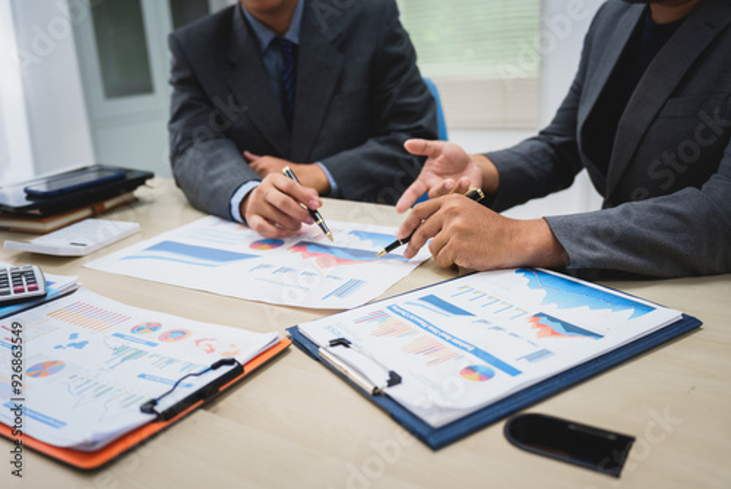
The physical length of the black ballpoint pen at (407, 239) comes to roughly 152 mm.
The z-distance from the camera to the document with charts at (483, 336) is 766 mm.
